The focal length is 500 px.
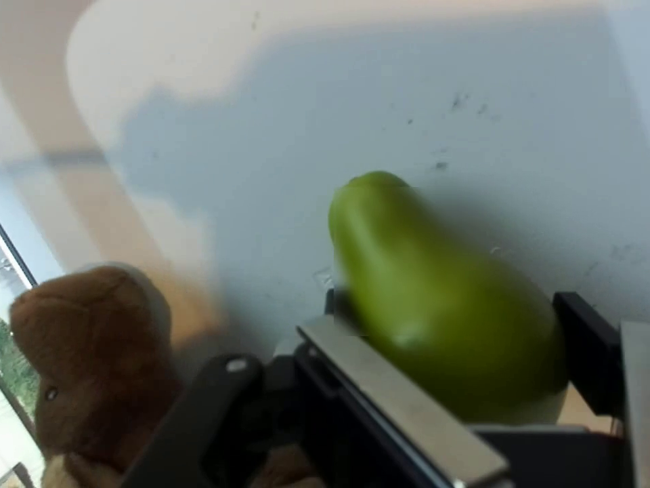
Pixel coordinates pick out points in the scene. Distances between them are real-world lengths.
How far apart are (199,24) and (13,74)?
0.075m

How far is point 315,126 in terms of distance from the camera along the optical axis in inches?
7.29

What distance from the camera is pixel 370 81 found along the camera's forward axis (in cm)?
17.7

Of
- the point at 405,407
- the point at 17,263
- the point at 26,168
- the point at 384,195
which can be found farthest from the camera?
the point at 17,263

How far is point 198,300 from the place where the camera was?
217 mm

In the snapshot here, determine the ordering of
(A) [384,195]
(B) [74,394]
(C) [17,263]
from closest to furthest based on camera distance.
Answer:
1. (A) [384,195]
2. (B) [74,394]
3. (C) [17,263]

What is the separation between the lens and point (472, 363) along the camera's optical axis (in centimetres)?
12.0

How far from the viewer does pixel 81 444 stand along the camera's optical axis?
0.566 ft

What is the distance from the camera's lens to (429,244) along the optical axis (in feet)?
0.441

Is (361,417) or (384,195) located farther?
(384,195)

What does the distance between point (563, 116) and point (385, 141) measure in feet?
0.204

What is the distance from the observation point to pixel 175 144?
0.650 ft

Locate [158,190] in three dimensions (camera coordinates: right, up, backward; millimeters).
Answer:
(-67, 22, -206)

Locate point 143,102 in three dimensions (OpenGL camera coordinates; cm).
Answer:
(-6.9, 5.4, -19.6)

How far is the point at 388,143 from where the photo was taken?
181mm

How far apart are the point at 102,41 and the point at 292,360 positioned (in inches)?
5.69

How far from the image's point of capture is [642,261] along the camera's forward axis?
0.172 m

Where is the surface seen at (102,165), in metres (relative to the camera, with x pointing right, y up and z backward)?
(-0.088, 0.031, -0.206)

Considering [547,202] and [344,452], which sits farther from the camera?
[547,202]

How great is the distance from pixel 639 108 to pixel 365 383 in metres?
0.137

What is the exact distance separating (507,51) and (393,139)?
0.158ft

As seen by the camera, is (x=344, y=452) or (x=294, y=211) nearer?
(x=344, y=452)

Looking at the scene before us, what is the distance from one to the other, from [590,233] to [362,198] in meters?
0.091
